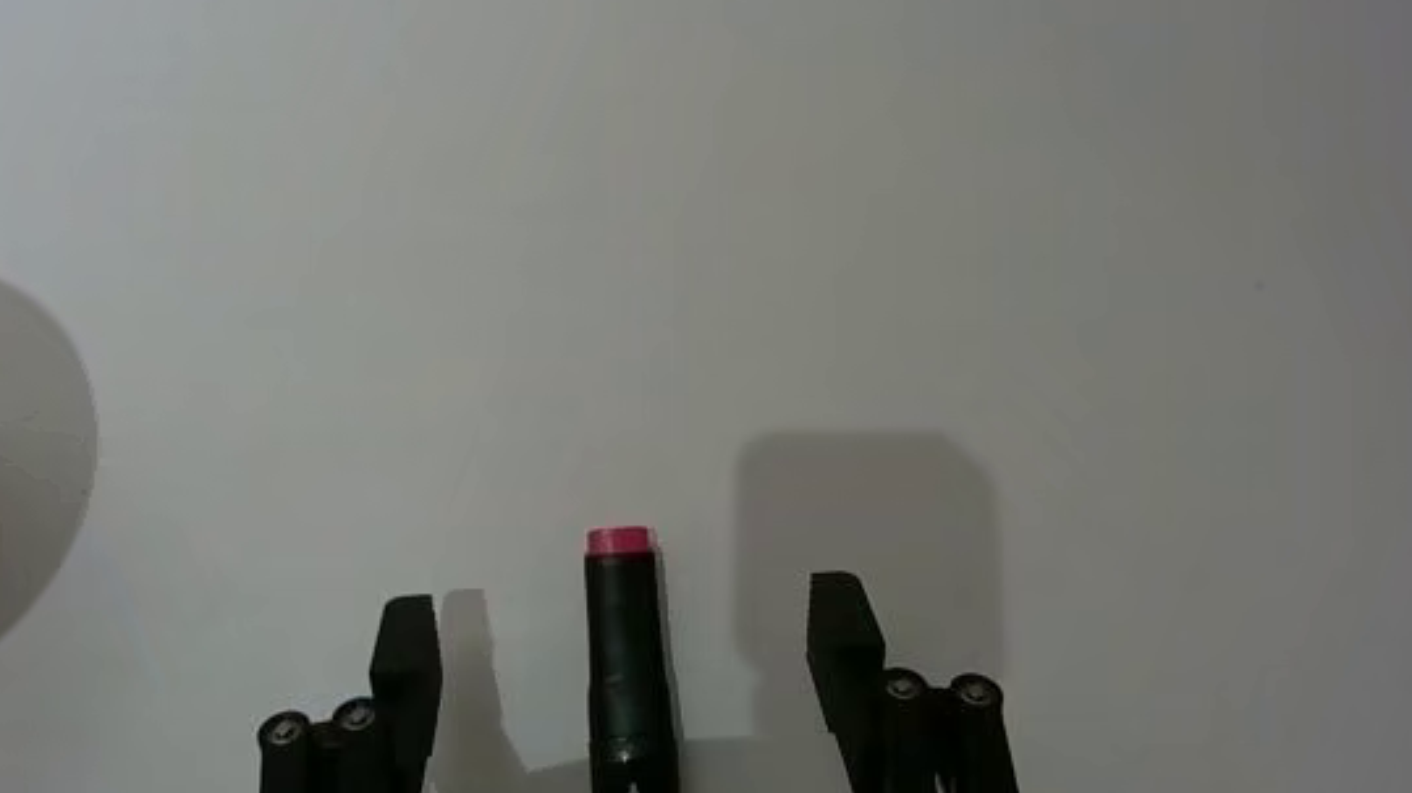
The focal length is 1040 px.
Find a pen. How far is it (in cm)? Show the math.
Location: (622, 642)
Edges: (589, 681), (673, 679)
Span in pixels = √((673 − 589)² + (681 − 679)²) = 84 px
Real span ≈ 1.7 cm
Depth = focal length × real span ÷ span in pixels = 1040 × 1.7 ÷ 84 = 21.0 cm
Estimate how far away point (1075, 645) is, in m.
0.219
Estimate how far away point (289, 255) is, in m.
0.242
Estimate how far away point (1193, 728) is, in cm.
21.5
